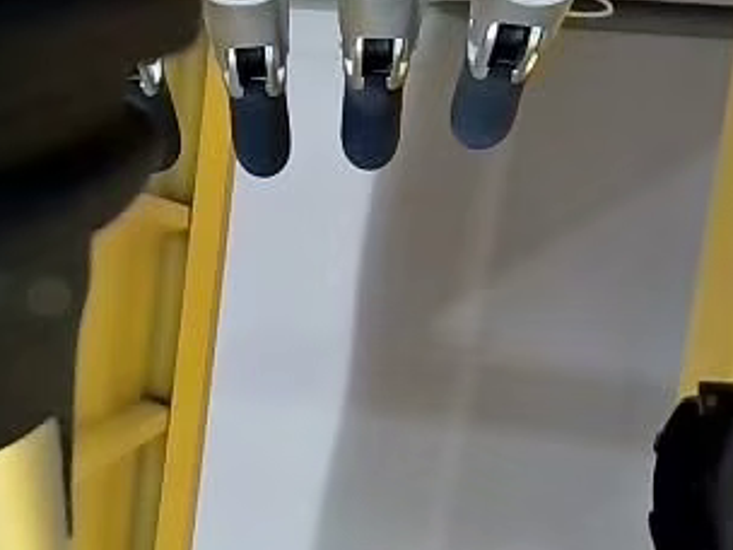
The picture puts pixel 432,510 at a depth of 73cm.
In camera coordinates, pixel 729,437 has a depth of 36cm.
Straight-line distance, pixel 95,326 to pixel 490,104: 34cm.
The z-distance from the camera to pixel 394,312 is 73cm.
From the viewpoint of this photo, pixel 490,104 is 17cm away.
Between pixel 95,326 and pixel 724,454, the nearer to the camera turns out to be pixel 724,454.
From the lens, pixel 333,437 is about 73cm away.
